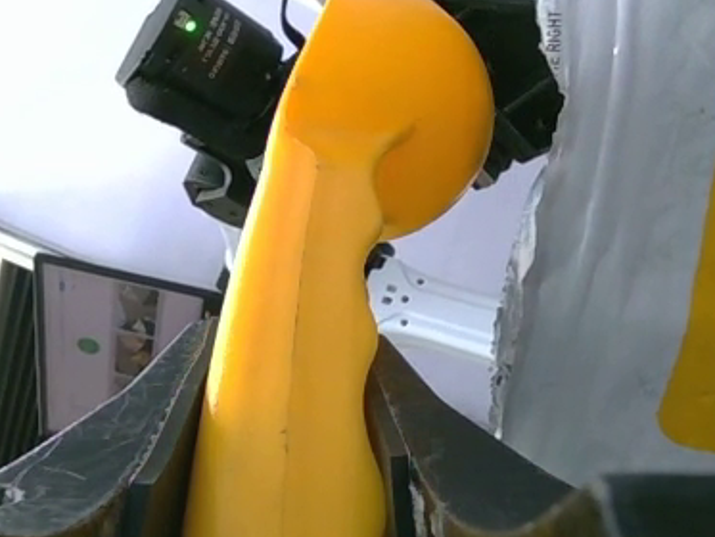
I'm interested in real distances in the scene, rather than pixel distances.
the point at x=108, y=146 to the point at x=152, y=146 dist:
0.054 m
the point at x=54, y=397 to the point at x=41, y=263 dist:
0.174 m
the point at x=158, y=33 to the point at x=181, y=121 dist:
0.041 m
